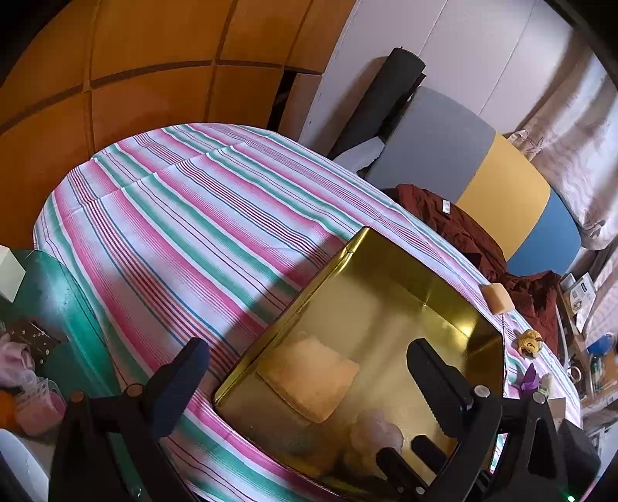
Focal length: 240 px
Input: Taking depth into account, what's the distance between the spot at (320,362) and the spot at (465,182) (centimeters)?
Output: ~96.4 cm
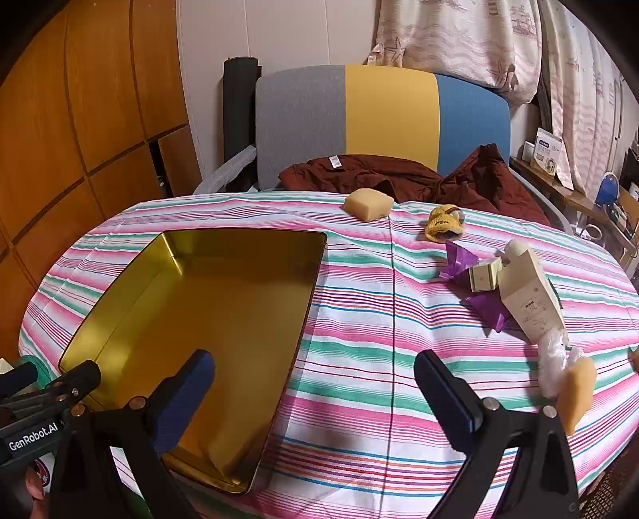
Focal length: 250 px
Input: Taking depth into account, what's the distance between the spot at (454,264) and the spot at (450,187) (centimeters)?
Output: ~63.2 cm
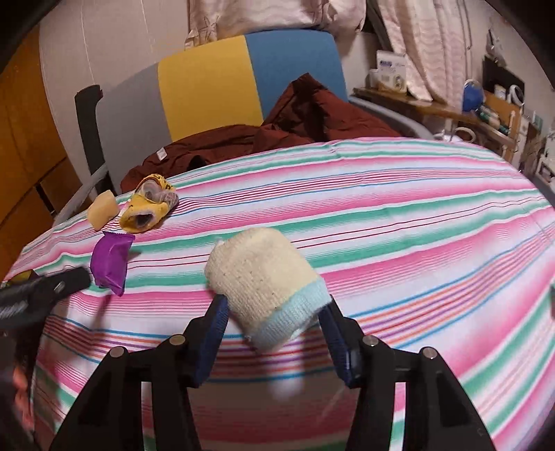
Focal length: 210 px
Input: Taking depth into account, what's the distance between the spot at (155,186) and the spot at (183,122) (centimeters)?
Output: ~68.4 cm
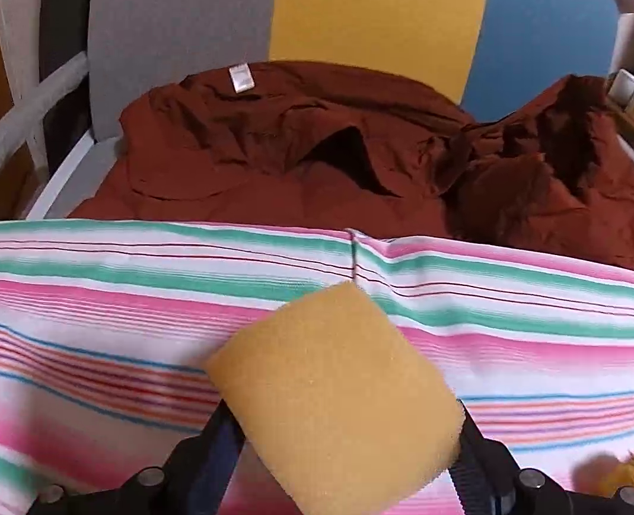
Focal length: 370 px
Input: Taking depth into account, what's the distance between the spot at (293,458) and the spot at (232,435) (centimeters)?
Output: ~2.0 cm
